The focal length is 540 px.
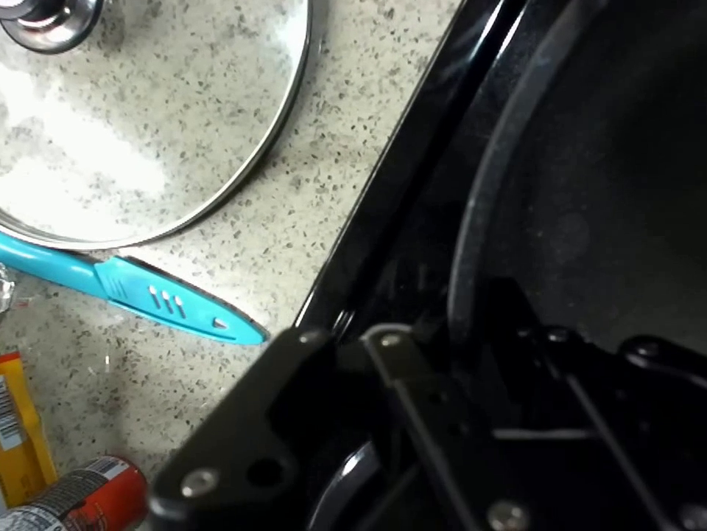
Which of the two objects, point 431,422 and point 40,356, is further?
point 40,356

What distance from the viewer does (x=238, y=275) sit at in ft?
1.008

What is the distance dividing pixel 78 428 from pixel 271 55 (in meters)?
0.247

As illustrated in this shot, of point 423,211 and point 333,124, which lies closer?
point 423,211

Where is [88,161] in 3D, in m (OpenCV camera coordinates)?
(-0.152, -0.060, 0.320)

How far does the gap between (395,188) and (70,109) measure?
21.0cm

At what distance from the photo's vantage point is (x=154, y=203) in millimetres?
313

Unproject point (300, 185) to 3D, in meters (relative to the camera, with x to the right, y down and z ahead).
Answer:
(-0.029, -0.044, 0.296)

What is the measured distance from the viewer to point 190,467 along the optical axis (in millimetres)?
86

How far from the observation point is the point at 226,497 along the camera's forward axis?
8.0 cm

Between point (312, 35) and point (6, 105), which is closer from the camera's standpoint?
point (312, 35)

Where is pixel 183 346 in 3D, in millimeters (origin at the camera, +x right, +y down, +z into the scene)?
(-97, 47, 316)

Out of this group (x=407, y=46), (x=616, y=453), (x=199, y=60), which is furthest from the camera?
(x=199, y=60)

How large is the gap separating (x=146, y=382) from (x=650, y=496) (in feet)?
0.985

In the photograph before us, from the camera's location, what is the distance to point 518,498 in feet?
0.234

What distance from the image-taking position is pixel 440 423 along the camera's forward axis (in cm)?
8.8

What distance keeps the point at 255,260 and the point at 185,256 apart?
42 mm

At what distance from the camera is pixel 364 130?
0.943 ft

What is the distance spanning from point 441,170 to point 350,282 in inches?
2.46

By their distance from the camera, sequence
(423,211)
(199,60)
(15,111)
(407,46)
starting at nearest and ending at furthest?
(423,211)
(407,46)
(199,60)
(15,111)

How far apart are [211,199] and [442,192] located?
130 mm

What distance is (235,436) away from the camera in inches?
3.66

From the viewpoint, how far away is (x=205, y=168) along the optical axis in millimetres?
305
